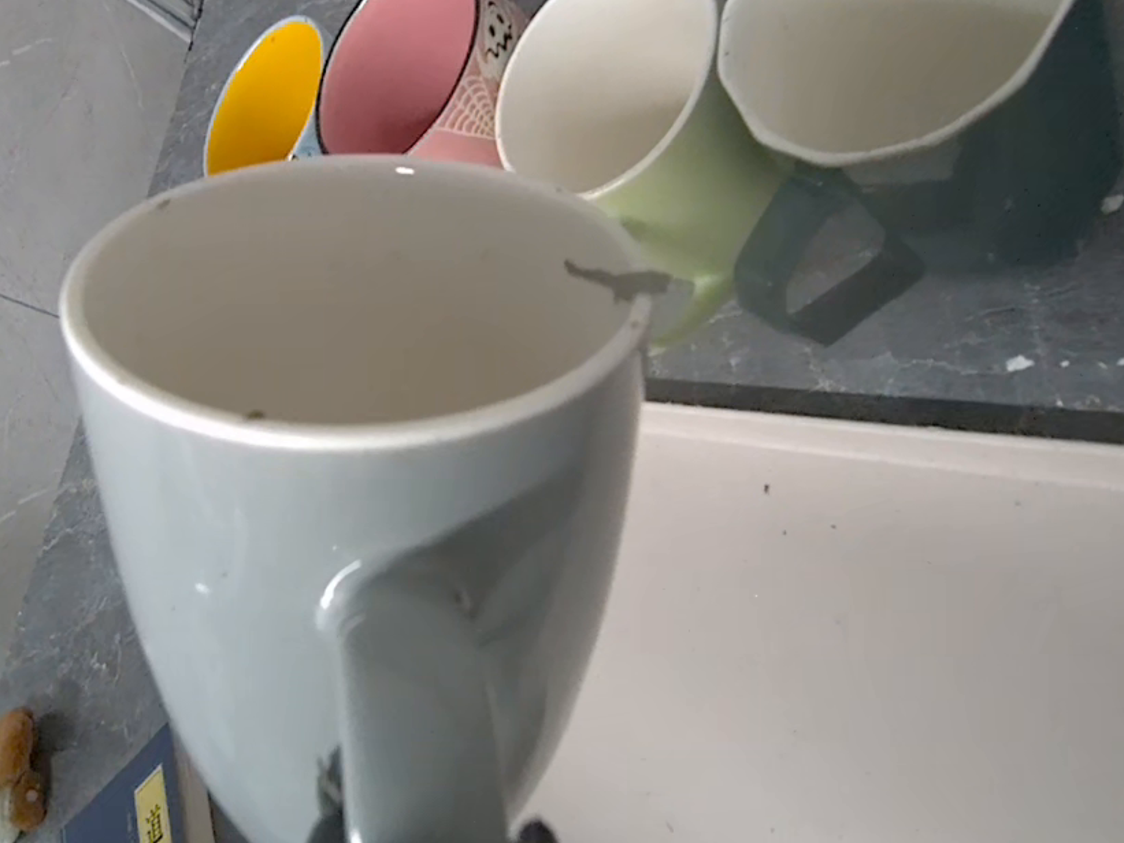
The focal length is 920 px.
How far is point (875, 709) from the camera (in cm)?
28.0
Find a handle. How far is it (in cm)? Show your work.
Position in the image: (411, 812)
Edge pixels: (343, 792), (500, 771)
Span in the image = √((500 - 343)² + (792 - 771)²) = 158 px
Physical span ≈ 1.4 cm
Depth = focal length × physical span / span in the image = 920 × 1.4 / 158 = 8.2 cm
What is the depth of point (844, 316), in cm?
31.7
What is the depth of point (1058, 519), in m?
0.262
